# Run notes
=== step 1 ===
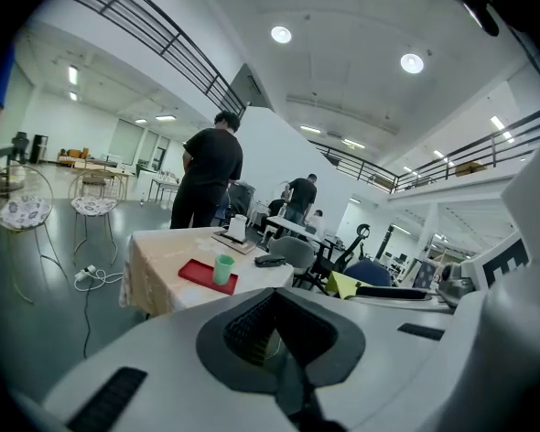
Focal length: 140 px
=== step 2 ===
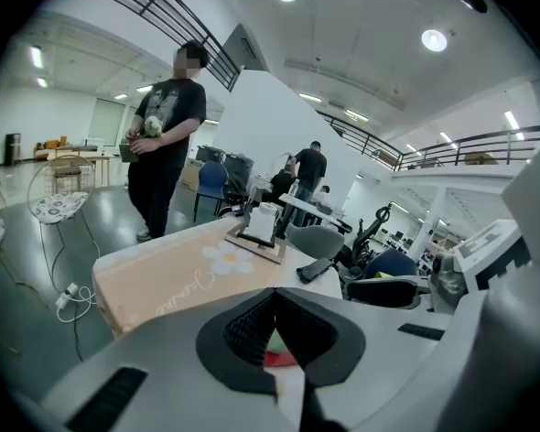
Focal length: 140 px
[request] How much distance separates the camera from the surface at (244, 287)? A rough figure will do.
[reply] 0.3 meters or so.
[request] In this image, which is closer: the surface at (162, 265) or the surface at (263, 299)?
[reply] The surface at (263, 299) is closest.
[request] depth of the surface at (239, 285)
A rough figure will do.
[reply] 0.3 meters.
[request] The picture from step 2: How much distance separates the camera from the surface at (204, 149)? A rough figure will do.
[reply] Roughly 2.8 meters.
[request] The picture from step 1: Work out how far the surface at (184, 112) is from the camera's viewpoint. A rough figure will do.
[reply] About 2.6 meters.
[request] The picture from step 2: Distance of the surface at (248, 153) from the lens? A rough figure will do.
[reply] 3.2 meters.
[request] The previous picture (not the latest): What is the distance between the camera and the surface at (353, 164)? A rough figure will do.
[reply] 4.4 meters, roughly.
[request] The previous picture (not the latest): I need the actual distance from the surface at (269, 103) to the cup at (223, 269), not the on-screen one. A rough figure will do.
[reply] About 6.0 meters.
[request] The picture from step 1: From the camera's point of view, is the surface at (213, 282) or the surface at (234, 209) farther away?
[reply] That would be the surface at (234, 209).
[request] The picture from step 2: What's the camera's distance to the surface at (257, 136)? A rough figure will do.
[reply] Depth: 3.1 meters.
